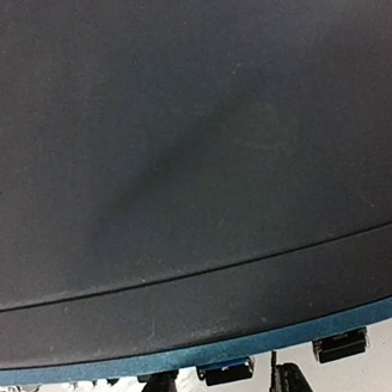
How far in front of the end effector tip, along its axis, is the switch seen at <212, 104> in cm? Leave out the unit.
3.2
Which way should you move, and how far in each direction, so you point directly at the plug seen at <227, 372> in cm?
right 0.1; up 0.5
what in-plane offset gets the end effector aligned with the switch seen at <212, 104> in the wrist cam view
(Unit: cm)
left 0.2; up 6.1
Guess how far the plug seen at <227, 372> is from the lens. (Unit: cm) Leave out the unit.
9.2
